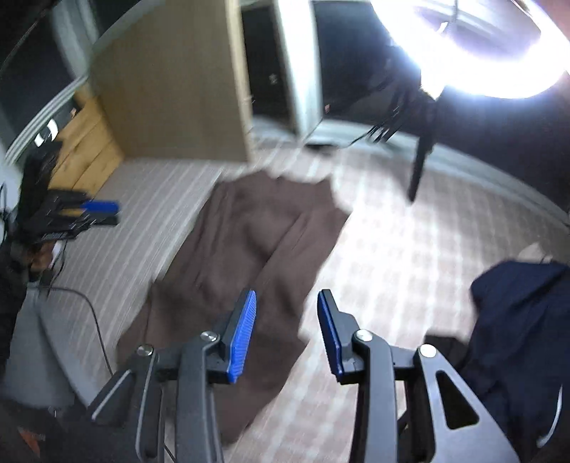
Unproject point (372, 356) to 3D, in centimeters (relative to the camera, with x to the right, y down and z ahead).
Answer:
(3.1, 4.2, 6.4)

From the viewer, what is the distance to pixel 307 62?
1.169 ft

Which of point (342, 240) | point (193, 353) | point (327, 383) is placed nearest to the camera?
point (193, 353)

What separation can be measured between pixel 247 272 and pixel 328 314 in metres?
0.233

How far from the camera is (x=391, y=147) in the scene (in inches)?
17.63

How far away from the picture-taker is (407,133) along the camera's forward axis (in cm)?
42.6

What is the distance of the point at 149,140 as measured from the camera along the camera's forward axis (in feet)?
1.644

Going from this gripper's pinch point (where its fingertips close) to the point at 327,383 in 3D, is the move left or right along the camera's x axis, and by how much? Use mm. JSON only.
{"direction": "right", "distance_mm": 55}

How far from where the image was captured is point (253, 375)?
24.1cm

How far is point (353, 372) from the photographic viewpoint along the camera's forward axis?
0.064m

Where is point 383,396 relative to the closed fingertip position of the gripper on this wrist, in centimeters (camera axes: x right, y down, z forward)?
(2.8, 1.0, -8.3)

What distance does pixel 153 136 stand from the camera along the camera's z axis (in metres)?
0.482

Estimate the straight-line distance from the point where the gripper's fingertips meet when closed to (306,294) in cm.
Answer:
17.3

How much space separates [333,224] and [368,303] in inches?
5.33

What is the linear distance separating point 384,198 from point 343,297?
207 millimetres

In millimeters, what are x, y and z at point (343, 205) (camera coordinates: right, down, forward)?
(106, -56, 381)

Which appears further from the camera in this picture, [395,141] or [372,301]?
[395,141]

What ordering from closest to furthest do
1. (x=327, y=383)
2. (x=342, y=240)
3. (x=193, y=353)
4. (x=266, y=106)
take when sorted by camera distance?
(x=193, y=353)
(x=327, y=383)
(x=342, y=240)
(x=266, y=106)

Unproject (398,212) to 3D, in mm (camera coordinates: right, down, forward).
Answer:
(207, -44, 358)

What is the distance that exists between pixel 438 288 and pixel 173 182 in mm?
596

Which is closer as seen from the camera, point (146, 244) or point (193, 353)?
point (193, 353)

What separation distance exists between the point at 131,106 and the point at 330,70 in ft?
1.722

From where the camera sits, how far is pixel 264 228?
0.354 m

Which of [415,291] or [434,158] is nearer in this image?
[415,291]

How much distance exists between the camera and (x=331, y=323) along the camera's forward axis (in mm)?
90

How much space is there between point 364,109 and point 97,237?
75.6cm

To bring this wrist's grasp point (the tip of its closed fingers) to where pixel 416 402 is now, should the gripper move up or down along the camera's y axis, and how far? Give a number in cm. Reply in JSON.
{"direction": "down", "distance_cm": 1.9}
